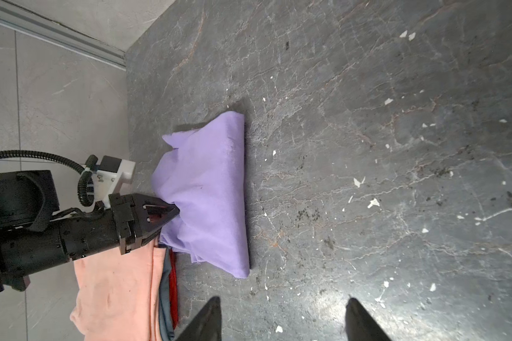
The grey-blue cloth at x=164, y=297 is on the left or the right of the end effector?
Confirmed: left.
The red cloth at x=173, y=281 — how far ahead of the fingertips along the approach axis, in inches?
I'd say 9.2 in.
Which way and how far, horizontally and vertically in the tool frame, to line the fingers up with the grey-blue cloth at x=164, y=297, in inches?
It's 8.6 in left and 10.2 in down.
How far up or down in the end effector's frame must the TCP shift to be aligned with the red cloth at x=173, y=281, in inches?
Move 10.1 in down.
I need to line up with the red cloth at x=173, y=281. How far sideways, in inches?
Roughly 8.5 in left.
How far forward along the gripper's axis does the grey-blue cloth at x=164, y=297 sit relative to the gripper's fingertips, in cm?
Close to 20.2 cm.
